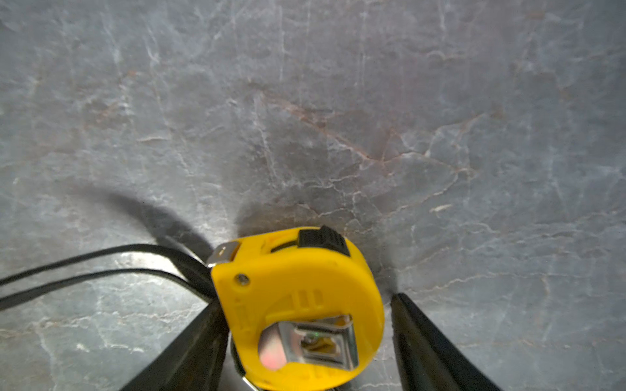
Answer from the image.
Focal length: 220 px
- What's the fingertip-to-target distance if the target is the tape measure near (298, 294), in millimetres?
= 32
